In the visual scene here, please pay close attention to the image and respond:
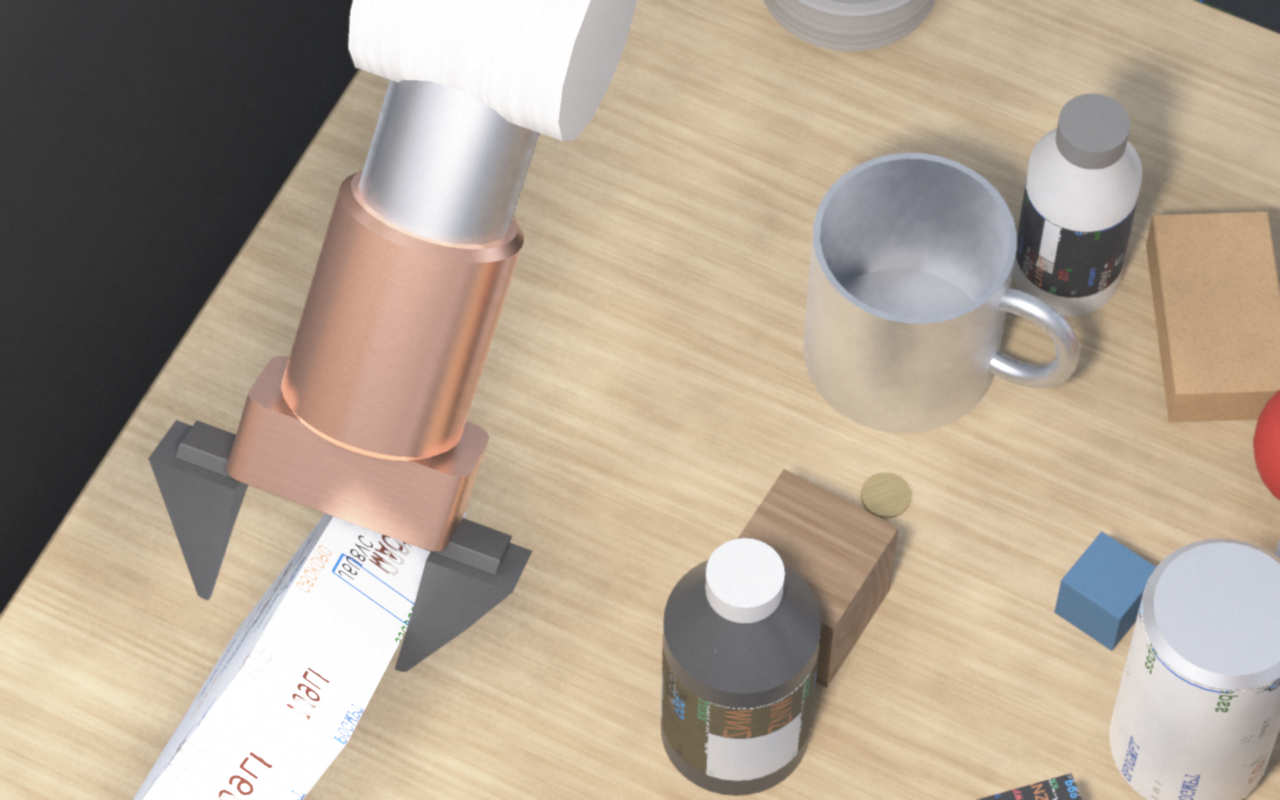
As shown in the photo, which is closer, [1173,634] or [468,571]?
[468,571]

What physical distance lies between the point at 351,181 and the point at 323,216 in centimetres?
52.2

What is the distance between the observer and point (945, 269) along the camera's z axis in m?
1.707

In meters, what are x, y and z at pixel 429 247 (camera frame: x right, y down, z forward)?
(-0.065, -0.047, 1.192)

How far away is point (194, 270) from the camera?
2.068 m

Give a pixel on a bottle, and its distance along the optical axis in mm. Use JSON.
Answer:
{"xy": [1078, 207], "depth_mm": 1639}

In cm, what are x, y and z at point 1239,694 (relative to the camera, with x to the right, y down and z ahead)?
(23.0, 11.3, 148.9)

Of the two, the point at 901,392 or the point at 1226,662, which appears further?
the point at 901,392

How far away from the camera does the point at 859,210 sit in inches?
65.60

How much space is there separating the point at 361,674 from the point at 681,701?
322mm

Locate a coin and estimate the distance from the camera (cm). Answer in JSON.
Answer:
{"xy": [886, 495], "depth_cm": 166.0}

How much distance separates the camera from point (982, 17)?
5.879 ft

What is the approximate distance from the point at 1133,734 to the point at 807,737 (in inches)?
5.25

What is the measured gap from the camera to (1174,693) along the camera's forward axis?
150.3cm

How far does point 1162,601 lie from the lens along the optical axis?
1.499 meters

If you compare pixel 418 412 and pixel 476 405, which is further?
pixel 476 405

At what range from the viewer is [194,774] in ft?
3.987

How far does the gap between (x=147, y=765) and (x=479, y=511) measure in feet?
0.590

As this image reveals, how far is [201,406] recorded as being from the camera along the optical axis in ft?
5.521
